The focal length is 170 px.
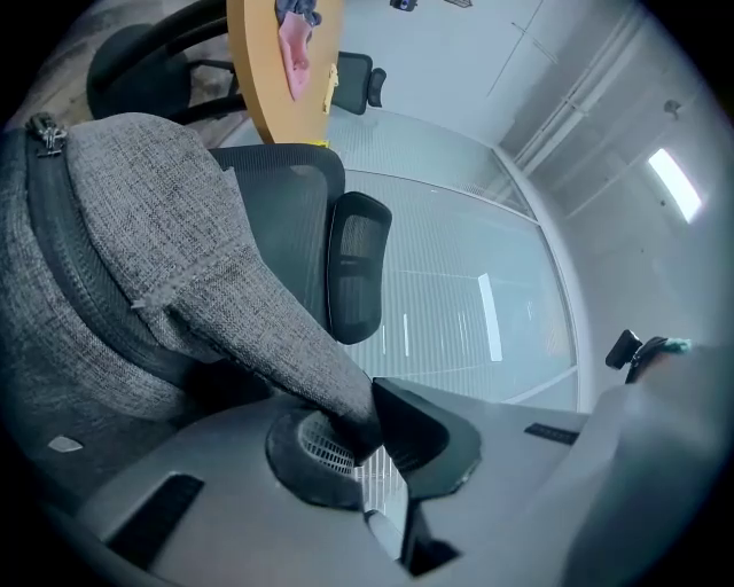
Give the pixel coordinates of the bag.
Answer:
(265, 331)

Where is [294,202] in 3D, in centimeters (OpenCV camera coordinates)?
(-14.0, -17.1, 29.1)

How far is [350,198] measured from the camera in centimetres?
32.7

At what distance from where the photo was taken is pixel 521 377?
23.42 inches

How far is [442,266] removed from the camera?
2.264 feet

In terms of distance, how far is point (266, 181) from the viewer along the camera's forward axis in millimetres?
251

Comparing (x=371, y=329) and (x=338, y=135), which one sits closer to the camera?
(x=371, y=329)

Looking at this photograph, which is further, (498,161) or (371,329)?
(498,161)

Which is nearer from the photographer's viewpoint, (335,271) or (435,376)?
(335,271)

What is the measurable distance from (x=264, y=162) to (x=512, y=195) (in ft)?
5.46

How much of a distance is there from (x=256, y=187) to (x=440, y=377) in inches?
28.82

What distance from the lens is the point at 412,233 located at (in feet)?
2.34

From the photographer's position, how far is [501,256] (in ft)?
2.58

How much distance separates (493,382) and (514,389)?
0.15 m

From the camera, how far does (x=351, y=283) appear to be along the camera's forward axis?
1.350 feet

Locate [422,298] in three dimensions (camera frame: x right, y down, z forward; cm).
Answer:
(20.2, 2.4, 63.0)

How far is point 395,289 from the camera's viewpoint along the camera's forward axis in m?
0.62

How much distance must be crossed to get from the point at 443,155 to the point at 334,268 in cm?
129.0
